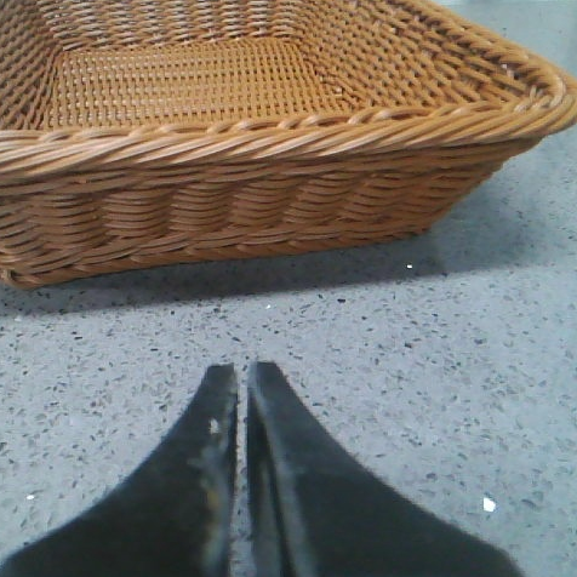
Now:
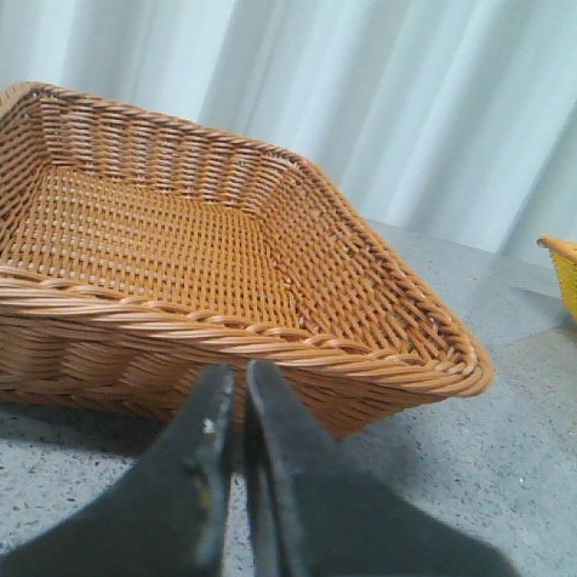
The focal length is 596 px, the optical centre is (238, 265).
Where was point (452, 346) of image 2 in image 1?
[533, 84]
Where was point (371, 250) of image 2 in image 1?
[421, 18]
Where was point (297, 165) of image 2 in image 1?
out of view
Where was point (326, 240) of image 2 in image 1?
[370, 29]
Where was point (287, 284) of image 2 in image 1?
[338, 93]
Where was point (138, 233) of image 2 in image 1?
[166, 90]
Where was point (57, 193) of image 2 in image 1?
[75, 76]
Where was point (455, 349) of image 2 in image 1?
[537, 86]
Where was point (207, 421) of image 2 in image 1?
on the gripper
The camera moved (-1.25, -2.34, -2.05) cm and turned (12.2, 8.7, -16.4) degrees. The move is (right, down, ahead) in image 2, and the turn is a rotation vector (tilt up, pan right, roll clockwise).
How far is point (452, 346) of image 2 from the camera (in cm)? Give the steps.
In image 1: (533, 84)
Lens distortion: small
Without the rotation = (533, 84) rotated by (-12.2, -8.7, 16.4) degrees = (440, 291)
Parallax in y = 291 - 346 = -55 px
Pixels from centre = 291 - 265 = 26 px
Depth = (focal length * move down - pixels from centre * move ahead) / parallax = (596 * (-2.34) - 26 * (-2.05)) / (-55) = (-1394.64 - (-53.3)) / (-55) = -1341.34 / (-55) = 24.4 cm
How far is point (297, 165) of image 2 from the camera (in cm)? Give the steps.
In image 1: out of view, so can't triangulate
Depth: about 49.2 cm
